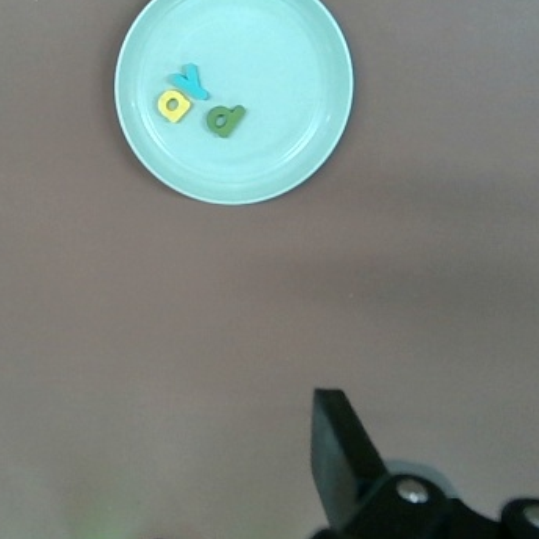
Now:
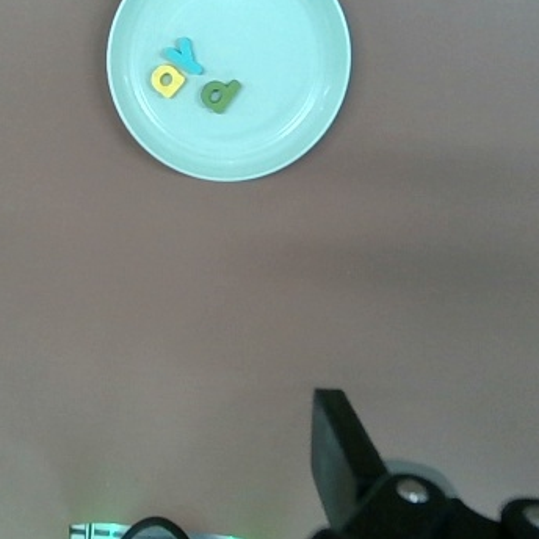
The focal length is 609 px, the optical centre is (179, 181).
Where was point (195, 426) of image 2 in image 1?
[197, 449]
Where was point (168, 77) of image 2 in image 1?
[174, 102]
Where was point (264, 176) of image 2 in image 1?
[267, 199]
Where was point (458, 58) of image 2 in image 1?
[458, 86]
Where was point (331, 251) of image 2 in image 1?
[334, 274]
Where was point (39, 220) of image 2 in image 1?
[46, 241]
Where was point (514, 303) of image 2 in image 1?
[516, 327]
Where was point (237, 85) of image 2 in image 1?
[242, 110]
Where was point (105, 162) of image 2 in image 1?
[112, 184]
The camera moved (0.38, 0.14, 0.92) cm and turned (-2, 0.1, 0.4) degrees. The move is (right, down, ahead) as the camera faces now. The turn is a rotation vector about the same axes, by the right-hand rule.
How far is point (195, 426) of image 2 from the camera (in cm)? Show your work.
Same point in image 1: (197, 449)
Lens distortion: small
Without the rotation = (197, 449) rotated by (2, -0.1, -0.4) degrees = (197, 424)
Disparity in x = 197 - 195 = 2 px, too small to triangulate
Depth ~ 62.6 cm
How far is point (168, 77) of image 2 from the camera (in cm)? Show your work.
Same point in image 1: (174, 102)
Lens distortion: small
Without the rotation = (174, 102) rotated by (2, -0.1, -0.4) degrees = (172, 80)
Disparity in x = 172 - 168 = 4 px, too small to triangulate
Depth ~ 51.9 cm
